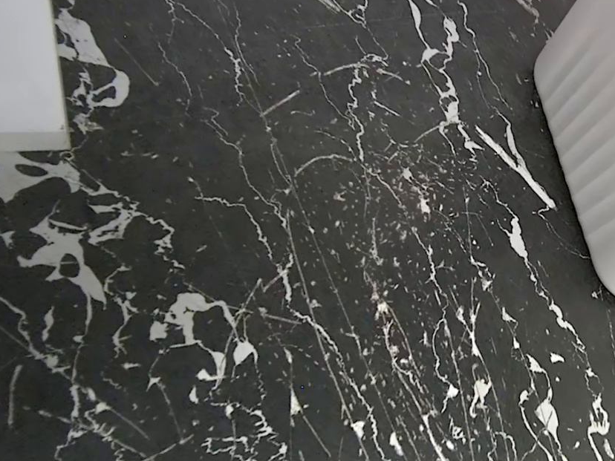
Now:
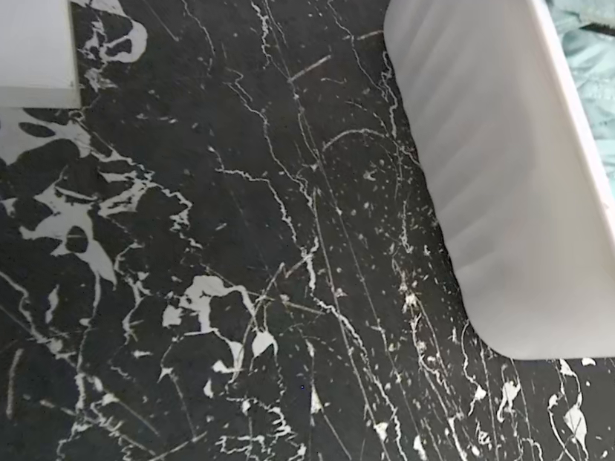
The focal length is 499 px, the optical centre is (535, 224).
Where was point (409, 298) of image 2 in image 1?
[381, 306]
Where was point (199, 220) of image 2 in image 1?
[181, 244]
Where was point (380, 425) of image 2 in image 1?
[357, 424]
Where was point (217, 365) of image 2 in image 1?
[201, 374]
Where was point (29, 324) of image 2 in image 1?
[27, 342]
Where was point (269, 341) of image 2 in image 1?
[249, 350]
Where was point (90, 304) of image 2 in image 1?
[82, 323]
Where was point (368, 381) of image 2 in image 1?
[344, 384]
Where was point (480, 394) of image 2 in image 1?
[453, 392]
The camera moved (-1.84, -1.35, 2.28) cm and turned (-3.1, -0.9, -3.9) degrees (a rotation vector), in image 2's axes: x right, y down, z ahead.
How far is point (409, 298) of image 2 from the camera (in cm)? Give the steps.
Same point in image 1: (381, 306)
Lens distortion: small
Without the rotation = (381, 306) rotated by (3.1, 0.9, 3.9) degrees = (386, 268)
Shift in y = 268 − 298 = -30 px
Pixels from centre = 268 − 224 = 44 px
Depth = (focal length × move down − pixels from centre × move ahead) ÷ shift = (499 × (-1.35) − 44 × 2.28) ÷ (-30) = (-673.65 − 100.32) ÷ (-30) = -773.97 ÷ (-30) = 25.8 cm
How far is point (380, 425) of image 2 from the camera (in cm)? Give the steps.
Same point in image 1: (357, 424)
Lens distortion: small, but non-square pixels can throw off triangulation
Depth by eye ≈ 22.7 cm
